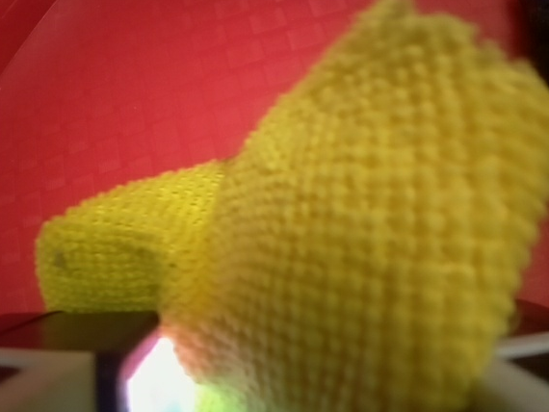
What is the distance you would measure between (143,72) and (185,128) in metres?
0.023

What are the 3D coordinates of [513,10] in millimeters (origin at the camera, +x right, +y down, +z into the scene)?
(72, -59, 91)

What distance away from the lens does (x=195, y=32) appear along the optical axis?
9.4 centimetres

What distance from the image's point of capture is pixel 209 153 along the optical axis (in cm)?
8.7

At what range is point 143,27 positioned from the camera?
9.4 centimetres

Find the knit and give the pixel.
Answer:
(379, 232)

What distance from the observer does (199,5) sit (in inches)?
3.74

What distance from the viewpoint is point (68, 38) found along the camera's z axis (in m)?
0.093

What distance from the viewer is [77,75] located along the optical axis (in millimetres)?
91

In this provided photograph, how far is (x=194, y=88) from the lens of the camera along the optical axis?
91mm

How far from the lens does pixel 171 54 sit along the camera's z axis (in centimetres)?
9.3

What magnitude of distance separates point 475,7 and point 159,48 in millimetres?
94

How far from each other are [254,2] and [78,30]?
0.185ft

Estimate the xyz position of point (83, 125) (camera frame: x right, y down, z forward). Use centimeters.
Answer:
(-5.6, -2.4, 8.9)

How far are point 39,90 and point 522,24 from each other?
0.482 feet
